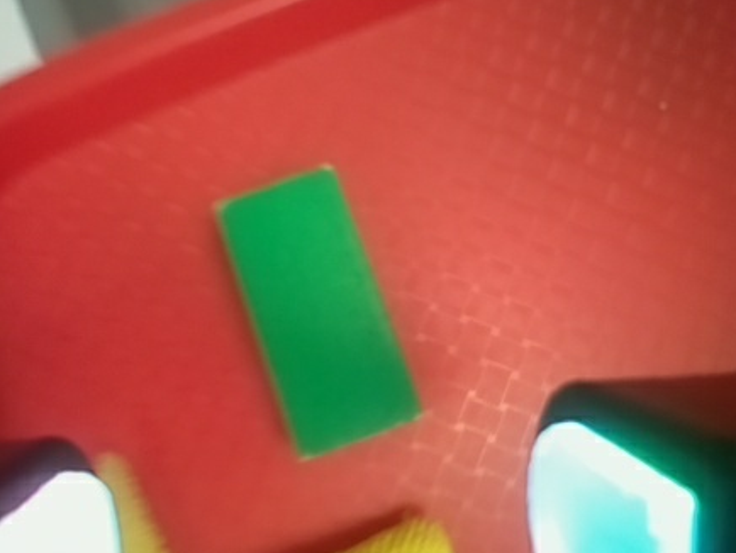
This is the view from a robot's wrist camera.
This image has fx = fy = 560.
To push the red tray near column 591, row 92 out of the shot without it ever being centred, should the camera turn right or left?

left

In a horizontally flipped print of this photo, which half, right or left, should you tell a friend to check for the part of the red tray near column 591, row 92?

left

